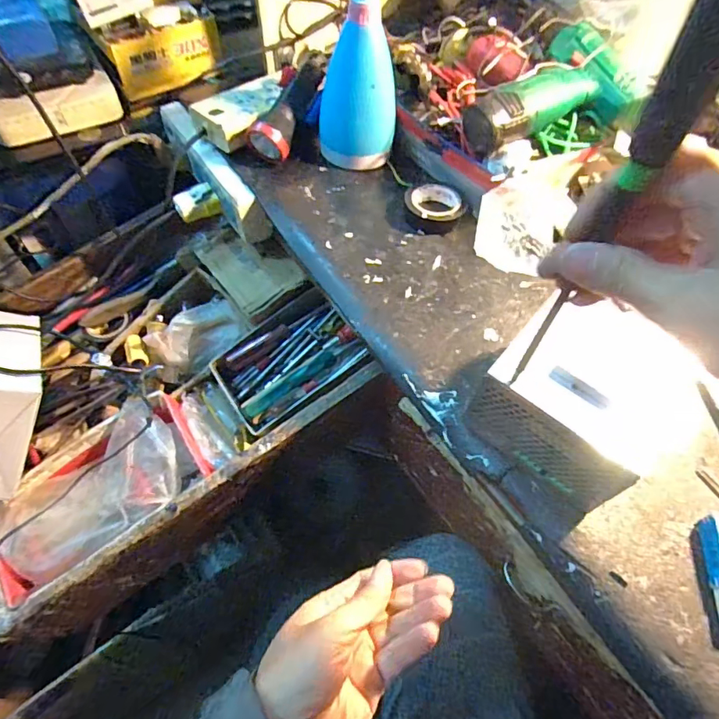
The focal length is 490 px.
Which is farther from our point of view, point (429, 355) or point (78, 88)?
point (78, 88)

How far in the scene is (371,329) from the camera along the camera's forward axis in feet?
1.432

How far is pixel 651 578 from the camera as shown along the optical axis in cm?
32.6

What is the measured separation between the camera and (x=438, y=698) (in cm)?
39.9

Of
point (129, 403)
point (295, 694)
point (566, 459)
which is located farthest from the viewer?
point (129, 403)

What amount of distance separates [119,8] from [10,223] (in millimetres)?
273

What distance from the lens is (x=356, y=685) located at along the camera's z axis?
29.1 cm

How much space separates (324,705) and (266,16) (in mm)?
678

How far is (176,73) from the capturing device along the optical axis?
62.9cm

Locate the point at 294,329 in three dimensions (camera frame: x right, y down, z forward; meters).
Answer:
(-0.075, -0.035, 0.562)

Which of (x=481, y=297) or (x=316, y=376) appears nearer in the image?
(x=481, y=297)

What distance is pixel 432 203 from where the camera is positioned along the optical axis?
0.533 metres

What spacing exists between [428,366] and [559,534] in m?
0.159

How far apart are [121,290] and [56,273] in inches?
3.30

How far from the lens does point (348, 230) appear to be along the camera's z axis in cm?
50.2

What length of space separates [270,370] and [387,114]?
30.6 cm

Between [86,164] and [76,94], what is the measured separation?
4.14 inches

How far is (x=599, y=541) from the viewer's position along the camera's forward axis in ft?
1.110

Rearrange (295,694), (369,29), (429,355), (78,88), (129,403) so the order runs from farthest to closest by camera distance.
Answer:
1. (78,88)
2. (129,403)
3. (369,29)
4. (429,355)
5. (295,694)

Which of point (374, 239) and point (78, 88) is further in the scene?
point (78, 88)

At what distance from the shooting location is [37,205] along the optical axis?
56.4cm

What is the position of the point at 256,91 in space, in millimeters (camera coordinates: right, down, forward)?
(-120, -314, 575)

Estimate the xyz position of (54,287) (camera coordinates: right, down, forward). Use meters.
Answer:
(-0.385, -0.090, 0.624)
